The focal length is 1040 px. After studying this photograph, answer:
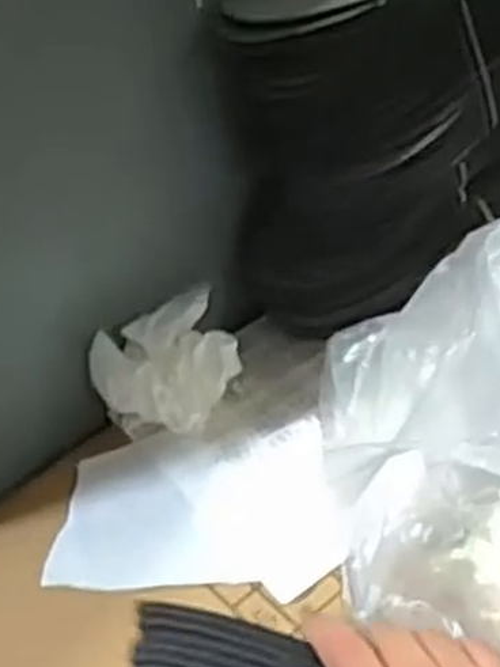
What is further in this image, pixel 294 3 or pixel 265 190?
pixel 265 190

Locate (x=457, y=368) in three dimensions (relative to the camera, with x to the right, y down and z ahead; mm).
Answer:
(104, 17, 520)

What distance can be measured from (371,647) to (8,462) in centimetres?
36.6

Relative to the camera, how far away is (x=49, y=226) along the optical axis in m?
0.644

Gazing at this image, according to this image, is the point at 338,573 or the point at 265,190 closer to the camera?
the point at 338,573

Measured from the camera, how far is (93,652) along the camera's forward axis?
23.43 inches

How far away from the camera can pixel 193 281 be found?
28.77 inches

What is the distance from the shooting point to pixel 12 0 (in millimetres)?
580

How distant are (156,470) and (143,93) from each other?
23.5 cm

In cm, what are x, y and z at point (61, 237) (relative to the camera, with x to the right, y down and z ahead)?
(-11.1, -5.6, 65.1)

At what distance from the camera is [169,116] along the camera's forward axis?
2.178 ft

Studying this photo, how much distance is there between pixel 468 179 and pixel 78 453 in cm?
33.0

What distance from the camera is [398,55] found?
640mm

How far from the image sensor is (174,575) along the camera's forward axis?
62.9 cm

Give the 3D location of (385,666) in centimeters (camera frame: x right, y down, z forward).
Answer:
(5.1, 12.6, 38.2)

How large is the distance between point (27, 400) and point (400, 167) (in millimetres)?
281

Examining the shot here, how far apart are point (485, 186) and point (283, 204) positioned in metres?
0.160

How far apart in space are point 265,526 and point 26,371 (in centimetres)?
17.9

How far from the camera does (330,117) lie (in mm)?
656

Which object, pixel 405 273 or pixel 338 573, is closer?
pixel 338 573

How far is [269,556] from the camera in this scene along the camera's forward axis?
624mm
